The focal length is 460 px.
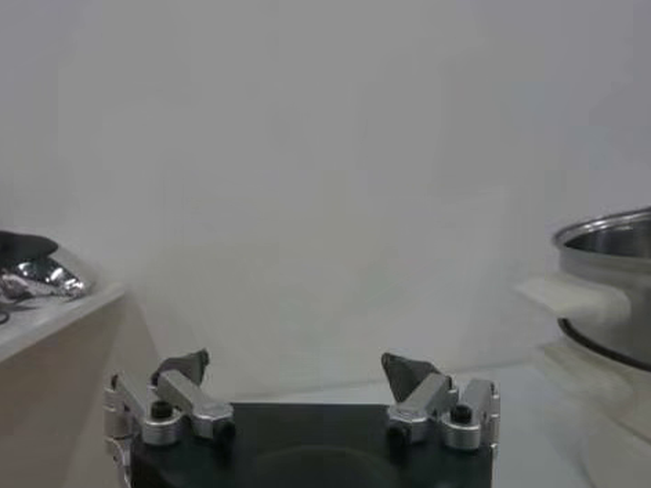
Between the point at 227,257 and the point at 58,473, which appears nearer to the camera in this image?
the point at 227,257

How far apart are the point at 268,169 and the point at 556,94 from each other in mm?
415

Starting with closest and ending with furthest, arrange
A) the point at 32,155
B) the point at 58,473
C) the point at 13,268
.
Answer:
the point at 13,268, the point at 32,155, the point at 58,473

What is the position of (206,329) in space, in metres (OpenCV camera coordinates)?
(-0.194, 0.139, 0.722)

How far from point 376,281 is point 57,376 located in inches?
22.68

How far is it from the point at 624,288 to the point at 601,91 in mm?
446

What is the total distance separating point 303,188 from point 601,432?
0.47 metres

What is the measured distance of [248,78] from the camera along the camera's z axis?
0.68 metres

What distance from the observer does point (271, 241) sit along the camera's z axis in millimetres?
702

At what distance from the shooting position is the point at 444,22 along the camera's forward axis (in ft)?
2.18

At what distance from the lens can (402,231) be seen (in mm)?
693

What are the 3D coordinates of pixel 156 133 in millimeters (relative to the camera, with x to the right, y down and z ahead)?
(-265, -173, 694)

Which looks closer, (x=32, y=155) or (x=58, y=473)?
(x=32, y=155)

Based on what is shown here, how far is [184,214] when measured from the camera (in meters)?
0.70

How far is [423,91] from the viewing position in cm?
67.3

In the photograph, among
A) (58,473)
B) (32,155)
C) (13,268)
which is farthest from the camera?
(58,473)

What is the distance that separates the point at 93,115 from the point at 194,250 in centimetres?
27.0

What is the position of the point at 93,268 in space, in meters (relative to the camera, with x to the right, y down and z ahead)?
(-0.387, 0.041, 0.721)

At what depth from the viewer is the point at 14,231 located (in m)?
0.72

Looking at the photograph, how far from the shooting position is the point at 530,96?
2.192 ft

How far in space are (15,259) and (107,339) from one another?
0.19m

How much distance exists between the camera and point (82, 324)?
73.2 centimetres
